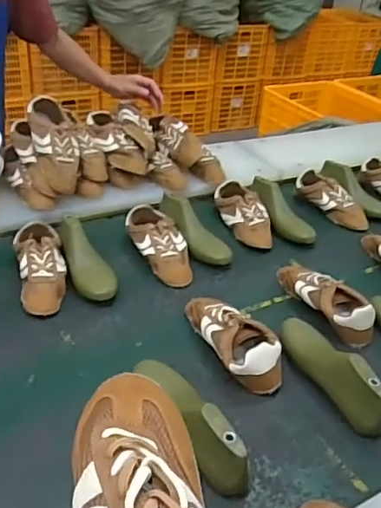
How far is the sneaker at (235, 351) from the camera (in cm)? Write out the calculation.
Edges: (194, 298), (279, 388)
Physical size across the view ≈ 21.7 cm
Size in pixels = √((279 - 194)² + (388 - 298)²) = 124 px
Focal length ≈ 520 px
Distance = focal length × physical size / size in pixels = 520 × 21.7 / 124 = 91.0 cm
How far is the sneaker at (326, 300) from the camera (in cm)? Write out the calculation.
Edges: (282, 266), (369, 342)
Physical size across the view ≈ 22.7 cm
Size in pixels = √((369 - 282)² + (342 - 266)²) = 116 px
Distance = focal length × physical size / size in pixels = 520 × 22.7 / 116 = 101.8 cm
